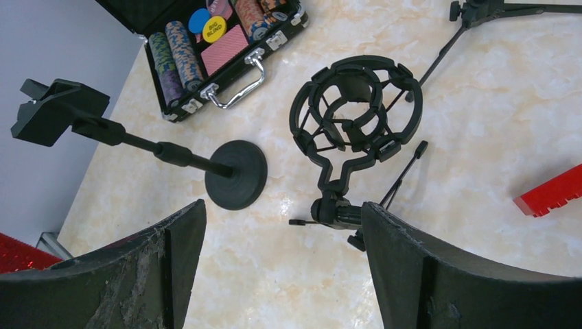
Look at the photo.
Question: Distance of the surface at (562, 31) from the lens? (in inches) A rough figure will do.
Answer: Roughly 13 in.

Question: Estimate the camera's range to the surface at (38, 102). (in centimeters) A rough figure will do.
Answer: Roughly 22 cm.

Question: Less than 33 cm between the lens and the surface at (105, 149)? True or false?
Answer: False.

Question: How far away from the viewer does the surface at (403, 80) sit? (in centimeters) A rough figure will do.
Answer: Roughly 21 cm.

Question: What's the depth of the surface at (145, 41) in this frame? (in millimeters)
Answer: Roughly 600 mm.

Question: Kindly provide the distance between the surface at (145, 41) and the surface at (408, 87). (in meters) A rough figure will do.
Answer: Roughly 0.58 m.

